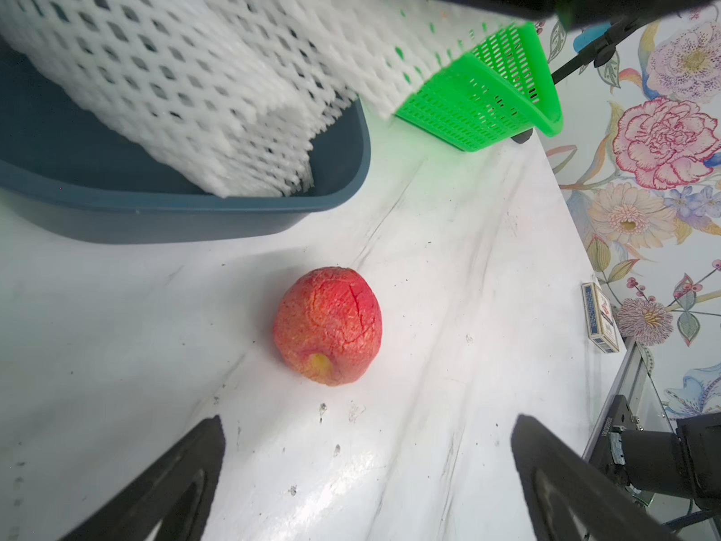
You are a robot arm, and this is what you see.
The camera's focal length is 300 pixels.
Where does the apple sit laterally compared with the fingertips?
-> 18 millimetres left
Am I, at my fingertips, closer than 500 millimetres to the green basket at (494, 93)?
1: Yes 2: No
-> 1
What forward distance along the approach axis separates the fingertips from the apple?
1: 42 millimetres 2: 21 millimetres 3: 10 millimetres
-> 1
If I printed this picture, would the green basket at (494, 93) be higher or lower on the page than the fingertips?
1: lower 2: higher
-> 2
